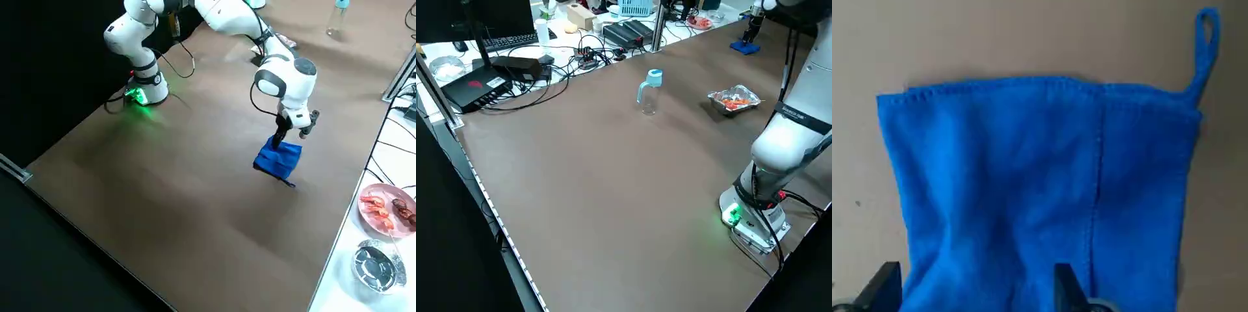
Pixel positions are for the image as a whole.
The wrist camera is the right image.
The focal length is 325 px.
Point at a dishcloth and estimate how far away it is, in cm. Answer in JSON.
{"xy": [1038, 198], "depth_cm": 18.5}
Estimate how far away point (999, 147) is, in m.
0.18
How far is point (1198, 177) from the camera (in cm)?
19.5
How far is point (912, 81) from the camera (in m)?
0.18
